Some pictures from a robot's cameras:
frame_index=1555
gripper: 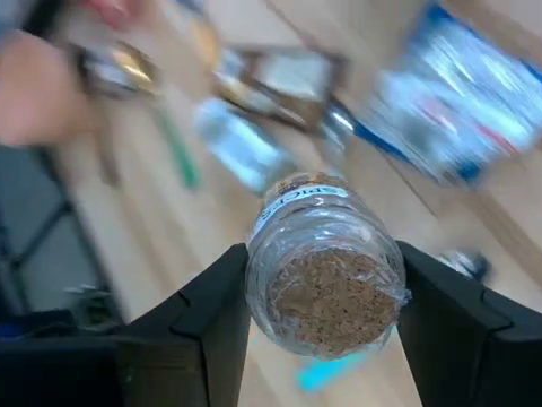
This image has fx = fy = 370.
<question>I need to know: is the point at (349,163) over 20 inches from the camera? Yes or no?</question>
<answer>No</answer>
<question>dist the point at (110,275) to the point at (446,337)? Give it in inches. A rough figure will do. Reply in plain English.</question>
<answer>19 inches or so.</answer>
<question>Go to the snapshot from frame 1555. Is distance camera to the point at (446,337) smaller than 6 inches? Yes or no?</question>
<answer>Yes</answer>
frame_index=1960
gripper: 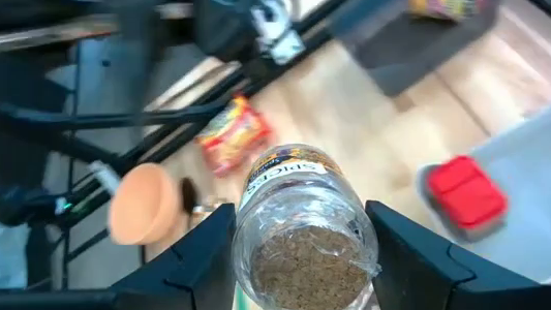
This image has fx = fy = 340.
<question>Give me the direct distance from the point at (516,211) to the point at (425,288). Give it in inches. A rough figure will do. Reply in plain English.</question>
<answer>Close to 15 inches.</answer>
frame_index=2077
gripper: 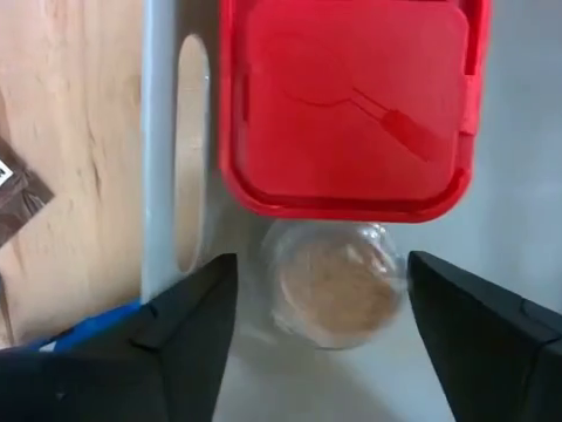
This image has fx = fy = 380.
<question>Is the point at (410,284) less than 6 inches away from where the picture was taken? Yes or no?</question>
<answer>Yes</answer>
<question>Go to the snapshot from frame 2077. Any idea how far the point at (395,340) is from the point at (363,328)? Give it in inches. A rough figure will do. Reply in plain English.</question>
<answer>Around 3 inches.</answer>
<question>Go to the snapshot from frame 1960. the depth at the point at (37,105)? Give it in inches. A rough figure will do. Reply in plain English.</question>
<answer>Depth: 114 inches.</answer>
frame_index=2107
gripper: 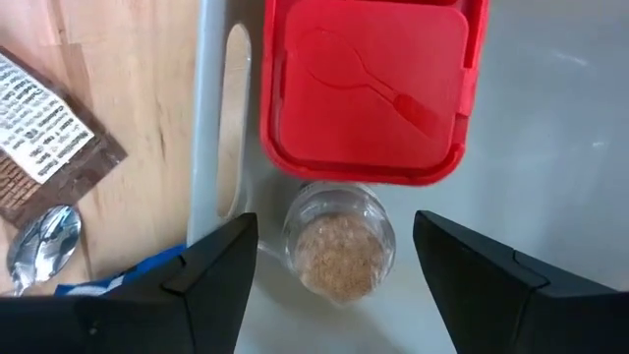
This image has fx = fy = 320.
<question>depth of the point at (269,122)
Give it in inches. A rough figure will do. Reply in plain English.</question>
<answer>The depth is 3 inches.</answer>
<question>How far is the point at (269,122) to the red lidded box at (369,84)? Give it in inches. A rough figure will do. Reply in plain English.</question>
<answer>roughly 1 inch</answer>
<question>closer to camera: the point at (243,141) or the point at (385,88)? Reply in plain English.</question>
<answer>The point at (385,88) is closer.</answer>
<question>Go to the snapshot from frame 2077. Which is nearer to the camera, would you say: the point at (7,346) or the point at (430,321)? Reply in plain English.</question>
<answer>The point at (430,321) is nearer the lens.</answer>
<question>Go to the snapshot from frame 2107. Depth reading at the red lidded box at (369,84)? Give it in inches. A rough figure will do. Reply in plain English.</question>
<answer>About 3 inches.</answer>
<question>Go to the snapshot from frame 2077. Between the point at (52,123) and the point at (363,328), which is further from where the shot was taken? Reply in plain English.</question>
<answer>The point at (52,123) lies farther out.</answer>
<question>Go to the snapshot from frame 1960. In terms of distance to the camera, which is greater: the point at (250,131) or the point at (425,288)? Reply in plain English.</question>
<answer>Probably the point at (250,131).</answer>
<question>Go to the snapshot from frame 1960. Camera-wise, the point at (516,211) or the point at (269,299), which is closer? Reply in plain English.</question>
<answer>The point at (269,299) is the nearer one.</answer>
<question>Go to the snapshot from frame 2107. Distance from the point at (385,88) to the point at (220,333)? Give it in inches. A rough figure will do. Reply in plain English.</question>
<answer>I'd say 3 inches.</answer>
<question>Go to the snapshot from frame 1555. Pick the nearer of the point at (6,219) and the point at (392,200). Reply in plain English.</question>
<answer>The closer one is the point at (392,200).</answer>
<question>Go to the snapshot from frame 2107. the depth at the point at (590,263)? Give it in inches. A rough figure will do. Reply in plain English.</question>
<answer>The depth is 6 inches.</answer>
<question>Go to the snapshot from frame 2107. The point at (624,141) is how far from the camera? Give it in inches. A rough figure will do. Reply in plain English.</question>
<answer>Approximately 6 inches.</answer>
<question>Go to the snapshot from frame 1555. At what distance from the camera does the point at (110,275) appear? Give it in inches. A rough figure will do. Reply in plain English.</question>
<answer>That's 19 inches.</answer>
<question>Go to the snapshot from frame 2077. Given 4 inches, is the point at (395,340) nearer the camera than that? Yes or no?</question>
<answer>No</answer>
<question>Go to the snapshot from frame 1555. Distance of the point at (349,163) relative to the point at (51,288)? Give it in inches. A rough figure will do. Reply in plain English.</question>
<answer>Close to 86 inches.</answer>
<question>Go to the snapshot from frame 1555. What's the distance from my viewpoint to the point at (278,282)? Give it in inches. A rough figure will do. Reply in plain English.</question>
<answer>3 inches, roughly.</answer>
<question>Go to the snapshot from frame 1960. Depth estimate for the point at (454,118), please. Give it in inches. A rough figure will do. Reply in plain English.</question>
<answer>Approximately 17 inches.</answer>
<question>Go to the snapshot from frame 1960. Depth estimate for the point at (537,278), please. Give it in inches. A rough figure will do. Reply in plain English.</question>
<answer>The point at (537,278) sits about 13 inches away.</answer>
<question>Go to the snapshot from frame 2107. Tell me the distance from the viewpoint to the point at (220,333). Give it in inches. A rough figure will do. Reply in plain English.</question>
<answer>It's roughly 3 inches from the lens.</answer>
